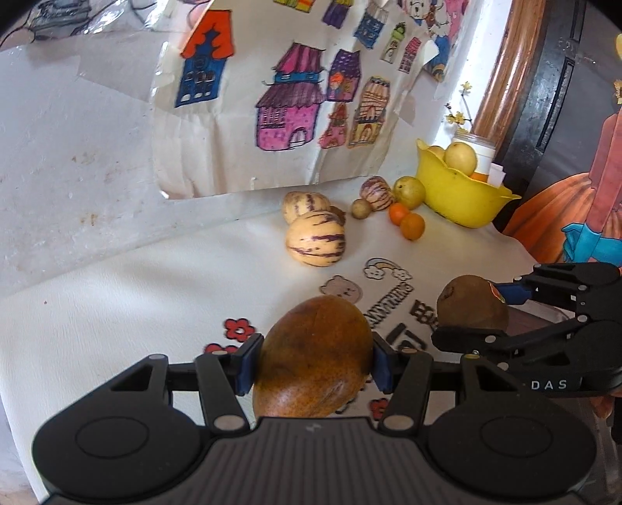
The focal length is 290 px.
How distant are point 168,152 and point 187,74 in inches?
2.40

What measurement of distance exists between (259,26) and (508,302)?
0.295m

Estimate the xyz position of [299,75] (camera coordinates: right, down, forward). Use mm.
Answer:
(-13, -180, 225)

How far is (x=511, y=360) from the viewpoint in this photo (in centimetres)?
12.3

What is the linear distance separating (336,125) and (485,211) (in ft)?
0.988

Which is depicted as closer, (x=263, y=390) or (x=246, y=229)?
(x=263, y=390)

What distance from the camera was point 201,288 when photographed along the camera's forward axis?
204 mm

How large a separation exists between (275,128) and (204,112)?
0.078m

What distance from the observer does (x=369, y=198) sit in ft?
1.276

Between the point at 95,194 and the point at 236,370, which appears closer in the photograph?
the point at 236,370

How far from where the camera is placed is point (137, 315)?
6.54 inches

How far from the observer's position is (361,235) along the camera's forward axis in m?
0.336

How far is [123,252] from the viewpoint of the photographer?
0.662 ft

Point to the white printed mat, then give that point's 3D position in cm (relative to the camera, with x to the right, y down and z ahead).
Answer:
(136,303), at (-12.3, 2.5, 17.2)

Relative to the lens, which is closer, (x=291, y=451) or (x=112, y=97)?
(x=291, y=451)

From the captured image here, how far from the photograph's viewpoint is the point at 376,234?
34.9 centimetres

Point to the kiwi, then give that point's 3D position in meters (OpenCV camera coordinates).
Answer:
(470, 309), at (0.106, 0.028, 0.173)

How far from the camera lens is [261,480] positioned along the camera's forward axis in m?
0.042

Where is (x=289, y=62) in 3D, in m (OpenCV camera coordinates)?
(-0.021, -0.183, 0.208)

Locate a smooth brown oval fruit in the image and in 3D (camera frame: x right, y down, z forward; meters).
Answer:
[311, 357], at (-0.001, 0.035, 0.109)
